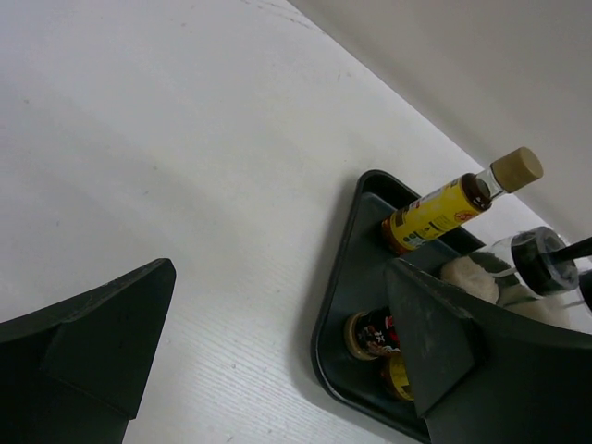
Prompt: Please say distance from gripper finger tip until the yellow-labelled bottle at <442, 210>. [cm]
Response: I estimate 22.5 cm.

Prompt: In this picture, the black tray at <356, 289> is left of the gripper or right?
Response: Going by the photo, right.

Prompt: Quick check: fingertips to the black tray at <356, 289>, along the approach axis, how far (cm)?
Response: Approx. 8.9 cm.

